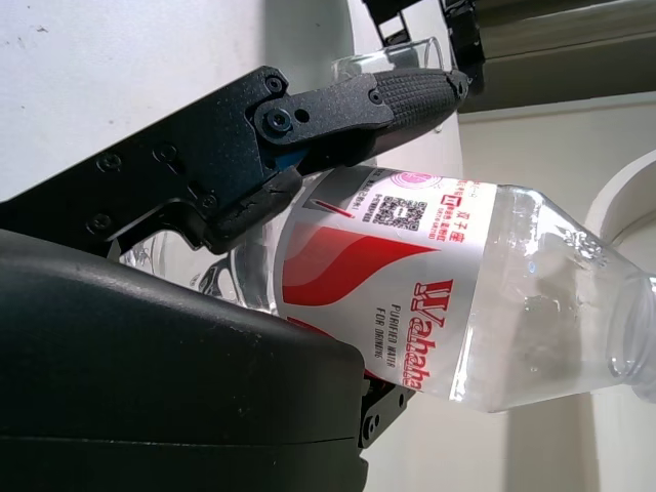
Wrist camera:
Input: What's the depth of point [84, 240] in this frame (m)?
Output: 0.061 m.
Input: From where this photo was taken, how far away is point [45, 231] (m)?
Output: 0.059 m.
Input: I'd like to know the distance between point [84, 240] and point [45, 231]. In m, please.
Output: 0.007 m.
